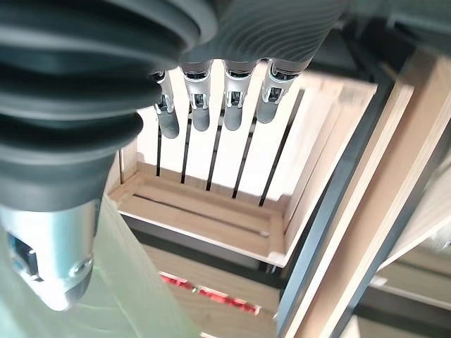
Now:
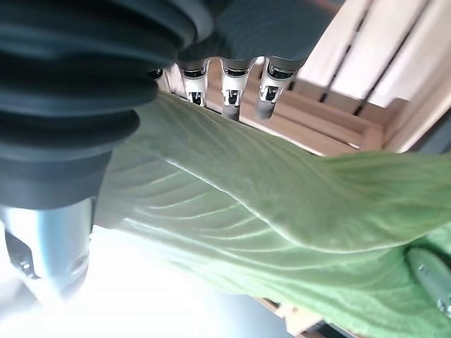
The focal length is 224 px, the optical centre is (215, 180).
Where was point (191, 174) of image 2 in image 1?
out of view
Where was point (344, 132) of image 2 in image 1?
[256, 222]
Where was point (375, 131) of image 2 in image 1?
[277, 217]
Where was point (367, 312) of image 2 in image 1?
out of view
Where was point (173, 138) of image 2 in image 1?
out of view
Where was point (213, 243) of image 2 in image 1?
out of view
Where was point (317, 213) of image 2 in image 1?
out of view
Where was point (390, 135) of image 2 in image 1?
[288, 220]
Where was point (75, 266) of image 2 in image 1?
on the gripper
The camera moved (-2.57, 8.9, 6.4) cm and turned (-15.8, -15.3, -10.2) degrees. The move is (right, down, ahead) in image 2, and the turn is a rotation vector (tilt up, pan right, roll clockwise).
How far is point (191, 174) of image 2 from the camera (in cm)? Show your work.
Same point in image 1: out of view, so can't triangulate
Depth by eye ~ 9.0 cm
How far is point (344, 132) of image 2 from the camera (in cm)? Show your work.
Same point in image 1: (256, 222)
Lens distortion: small
Without the rotation = (256, 222) rotated by (15.8, 15.3, 10.2) degrees = (318, 173)
Disparity in y = 173 - 132 = 41 px
Pixels from centre = 173 - 180 = -7 px
Depth = (focal length * move down - pixels from centre * move ahead) / disparity = (224 * 8.9 - (-7) * 6.4) / 41 = (1993.6 - (-44.8)) / 41 = 2038.4 / 41 = 49.7 cm
